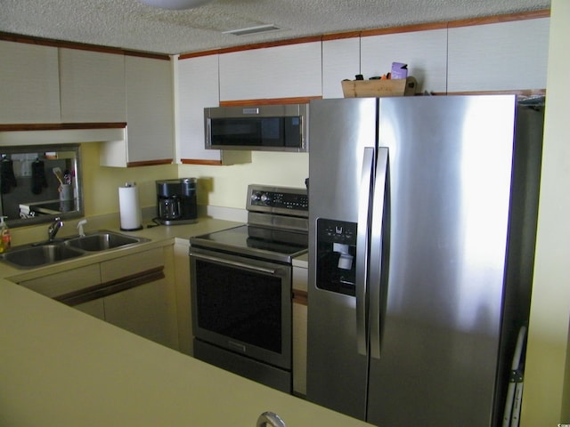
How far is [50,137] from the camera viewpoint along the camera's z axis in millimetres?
2773

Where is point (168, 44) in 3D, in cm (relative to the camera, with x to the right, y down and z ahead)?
(-68, -99, 299)

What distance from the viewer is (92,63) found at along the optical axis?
291cm

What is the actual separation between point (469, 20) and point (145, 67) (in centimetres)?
197

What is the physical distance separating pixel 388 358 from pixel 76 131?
2085 millimetres

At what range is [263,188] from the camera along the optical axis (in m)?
3.25

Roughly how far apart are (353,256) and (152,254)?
1.34m

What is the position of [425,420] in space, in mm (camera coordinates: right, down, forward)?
(565, 834, 2053)

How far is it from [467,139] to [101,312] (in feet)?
6.72

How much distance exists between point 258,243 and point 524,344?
142cm

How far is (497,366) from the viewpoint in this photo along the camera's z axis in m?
1.88

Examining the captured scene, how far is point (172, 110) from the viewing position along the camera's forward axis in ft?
11.3

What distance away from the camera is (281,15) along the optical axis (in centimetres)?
225

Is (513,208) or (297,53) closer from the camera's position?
(513,208)

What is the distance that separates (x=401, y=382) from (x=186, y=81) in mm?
2294

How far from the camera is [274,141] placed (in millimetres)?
2744

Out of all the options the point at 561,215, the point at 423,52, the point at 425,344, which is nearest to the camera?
the point at 561,215

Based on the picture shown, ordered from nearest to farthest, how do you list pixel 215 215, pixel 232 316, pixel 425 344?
pixel 425 344
pixel 232 316
pixel 215 215

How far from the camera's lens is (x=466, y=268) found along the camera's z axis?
6.16ft

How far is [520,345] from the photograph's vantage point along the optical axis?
6.47 feet

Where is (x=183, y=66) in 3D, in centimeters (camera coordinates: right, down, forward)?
(-66, -97, 334)

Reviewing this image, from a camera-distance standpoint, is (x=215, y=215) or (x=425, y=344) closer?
(x=425, y=344)

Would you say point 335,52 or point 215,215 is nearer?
point 335,52
